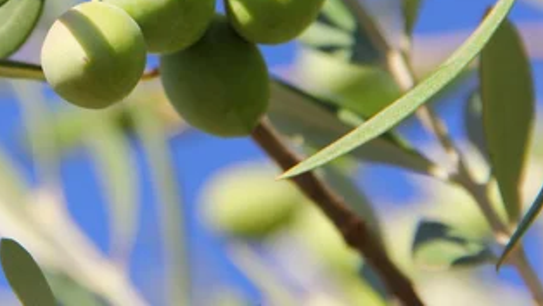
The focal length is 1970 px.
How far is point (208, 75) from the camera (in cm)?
33.8
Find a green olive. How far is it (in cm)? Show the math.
Location: (217, 82)
Edge pixels: (198, 42), (246, 133)
Span in the image = sqrt((246 - 198)^2 + (133 - 42)^2) = 103 px
Real span ≈ 1.8 cm
Depth = focal length * real span / span in the image = 1970 * 1.8 / 103 = 34.4 cm
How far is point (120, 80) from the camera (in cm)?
29.7
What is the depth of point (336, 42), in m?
0.41
